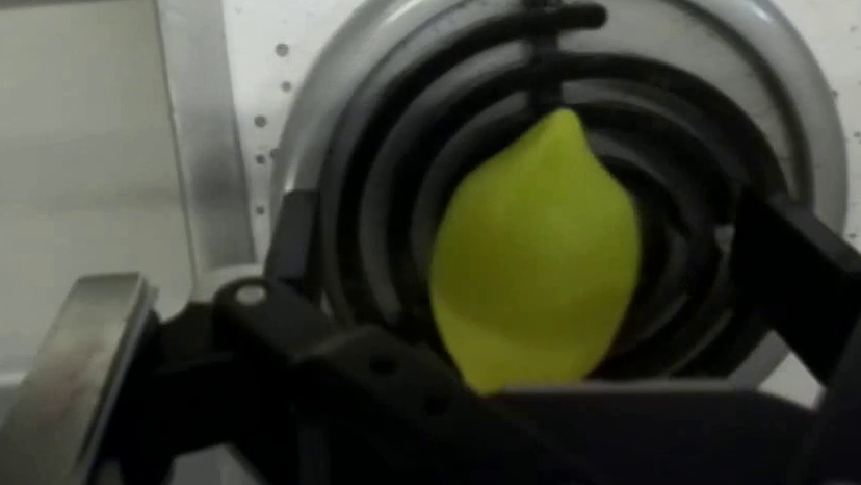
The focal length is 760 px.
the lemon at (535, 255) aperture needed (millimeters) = 45
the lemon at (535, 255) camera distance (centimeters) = 14.4
